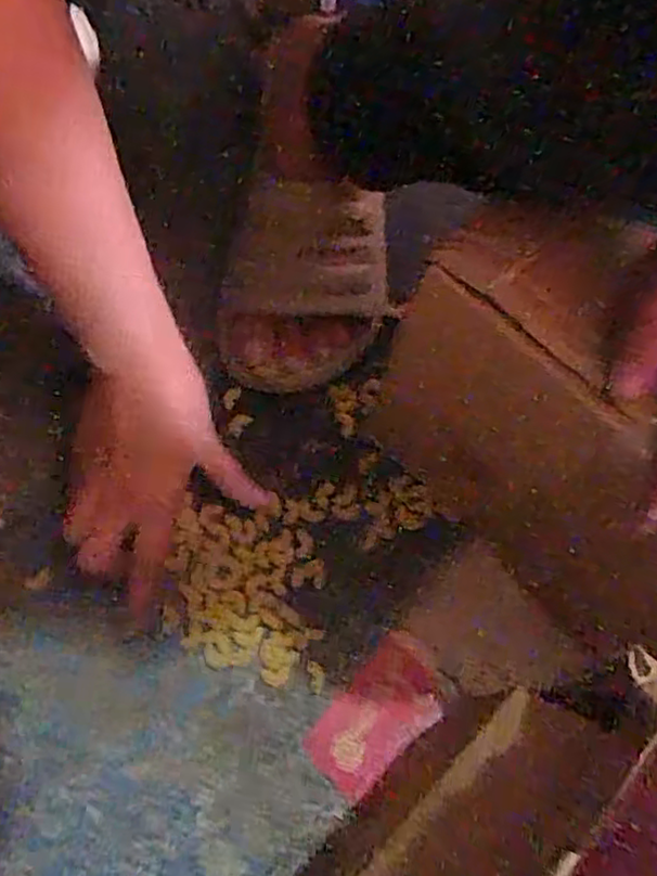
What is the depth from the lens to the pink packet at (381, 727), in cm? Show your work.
Edge pixels: (429, 658), (319, 772)
Actual size across the line of sight ≈ 8.7 cm
Size in pixels = √((429 − 319)² + (772 − 658)²) = 158 px
Focal length ≈ 740 px
Distance = focal length × actual size ÷ size in pixels = 740 × 8.7 ÷ 158 = 40.7 cm
